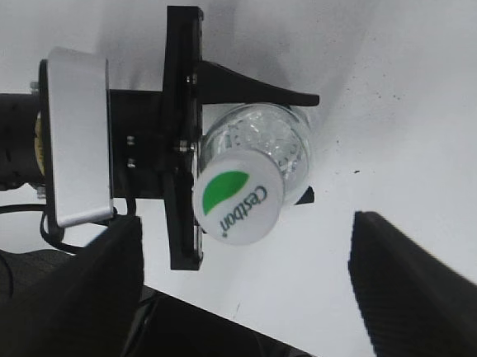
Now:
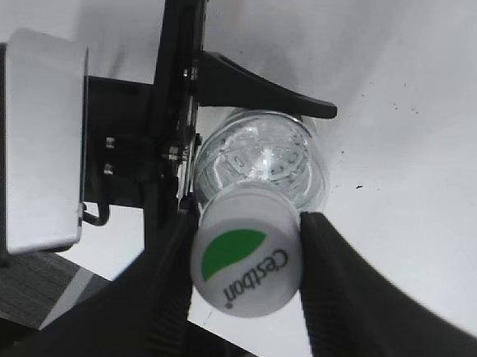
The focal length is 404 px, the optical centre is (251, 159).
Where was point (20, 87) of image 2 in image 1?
[59, 91]
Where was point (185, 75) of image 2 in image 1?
[187, 81]
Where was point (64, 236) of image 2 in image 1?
[100, 208]
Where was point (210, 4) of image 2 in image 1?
[205, 23]
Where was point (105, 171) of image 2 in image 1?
[128, 164]
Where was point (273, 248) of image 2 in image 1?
[255, 185]
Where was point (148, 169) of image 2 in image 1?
[163, 160]
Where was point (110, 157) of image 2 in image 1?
[131, 152]
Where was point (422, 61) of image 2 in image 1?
[397, 52]
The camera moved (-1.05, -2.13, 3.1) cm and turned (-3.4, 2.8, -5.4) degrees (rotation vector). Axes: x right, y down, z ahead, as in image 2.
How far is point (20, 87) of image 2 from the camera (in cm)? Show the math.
Same point in image 1: (59, 91)
Lens distortion: small
With the camera's turn undone = (59, 91) rotated by (3.4, -2.8, 5.4) degrees = (40, 45)
Parallax in y = 45 − 87 = -42 px
Pixels from centre = 45 − 159 = -114 px
Depth = (focal length × move down − pixels from centre × move ahead) ÷ parallax = (404 × (-2.13) − (-114) × 3.1) ÷ (-42) = (-860.52 − (-353.4)) ÷ (-42) = -507.12 ÷ (-42) = 12.1 cm
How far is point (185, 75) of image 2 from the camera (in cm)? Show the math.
Same point in image 1: (187, 81)
Lens distortion: small
With the camera's turn undone = (187, 81) rotated by (3.4, -2.8, 5.4) degrees = (175, 48)
Parallax in y = 48 − 75 = -27 px
Pixels from centre = 48 − 159 = -111 px
Depth = (focal length × move down − pixels from centre × move ahead) ÷ parallax = (404 × (-2.13) − (-111) × 3.1) ÷ (-27) = (-860.52 − (-344.1)) ÷ (-27) = -516.42 ÷ (-27) = 19.1 cm
